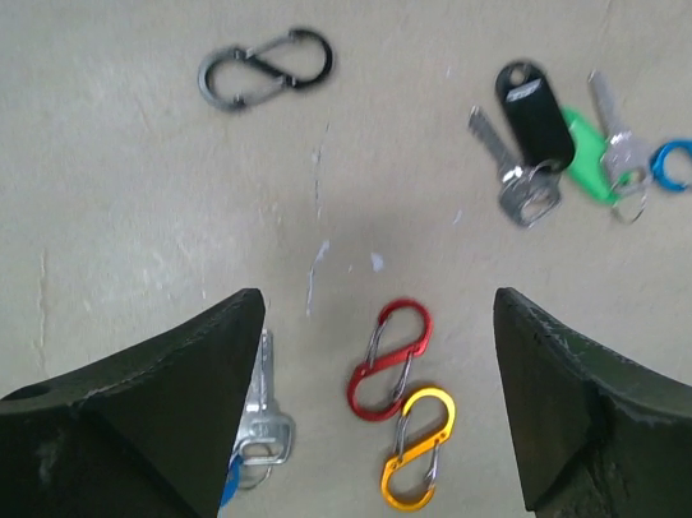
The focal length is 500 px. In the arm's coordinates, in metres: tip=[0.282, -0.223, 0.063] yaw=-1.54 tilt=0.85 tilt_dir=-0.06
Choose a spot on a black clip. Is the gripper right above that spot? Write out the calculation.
Black clip: at (243, 55)
Where the gripper would land: (368, 279)
Gap right in the picture ≈ -0.048 m
Gap up in the picture ≈ 0.086 m
Picture right, in the arm's axes = (cos(yaw), sin(yaw)) = (cos(-1.54), sin(-1.54)) = (0.031, -1.000)
Picture up, in the arm's axes = (-sin(yaw), cos(yaw)) = (1.000, 0.031)
Move = gap right × picture right + gap up × picture up = -0.048 × (0.031, -1.000) + 0.086 × (1.000, 0.031) = (0.085, 0.051) m
New position = tip + move = (0.282, -0.223) + (0.085, 0.051) = (0.367, -0.172) m
Distance to move = √(0.085² + 0.051²) = 0.099 m
Lined up (within 0.02 m)? 0.099 ≥ 0.02, so no
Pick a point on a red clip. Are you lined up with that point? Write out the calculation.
Red clip: at (370, 365)
Where the gripper would land: (368, 279)
Gap right in the picture ≈ 0.002 m
Gap up in the picture ≈ -0.035 m
Picture right, in the arm's axes = (cos(yaw), sin(yaw)) = (cos(-1.54), sin(-1.54)) = (0.031, -1.000)
Picture up, in the arm's axes = (-sin(yaw), cos(yaw)) = (1.000, 0.031)
Move = gap right × picture right + gap up × picture up = 0.002 × (0.031, -1.000) + (-0.035) × (1.000, 0.031) = (-0.035, -0.003) m
New position = tip + move = (0.282, -0.223) + (-0.035, -0.003) = (0.247, -0.226) m
Distance to move = √((-0.035)² + (-0.003)²) = 0.035 m
Lined up (within 0.02 m)? 0.035 ≥ 0.02, so no
